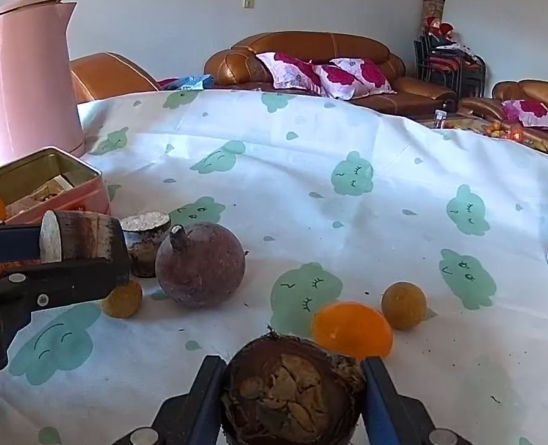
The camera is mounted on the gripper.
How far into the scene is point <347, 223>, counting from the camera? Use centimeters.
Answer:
29.4
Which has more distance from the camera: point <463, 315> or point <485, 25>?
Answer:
point <485, 25>
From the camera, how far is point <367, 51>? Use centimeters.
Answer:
315.3
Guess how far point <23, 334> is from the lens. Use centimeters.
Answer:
18.5
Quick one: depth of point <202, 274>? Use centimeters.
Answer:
19.2
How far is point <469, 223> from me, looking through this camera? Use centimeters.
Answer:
31.5
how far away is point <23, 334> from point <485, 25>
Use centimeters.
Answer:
462.4
